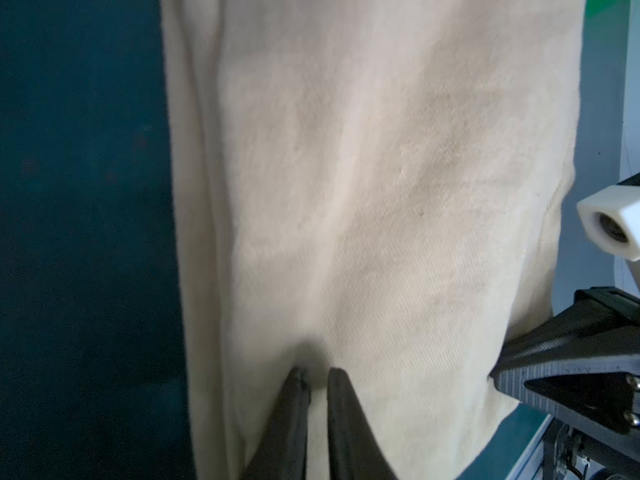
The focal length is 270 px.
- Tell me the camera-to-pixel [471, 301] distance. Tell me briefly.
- Pixel [471, 301] sits about 0.114 m away.
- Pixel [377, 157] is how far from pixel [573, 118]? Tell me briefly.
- Looks like 0.107 m.
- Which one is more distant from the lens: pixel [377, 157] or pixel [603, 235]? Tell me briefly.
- Pixel [603, 235].
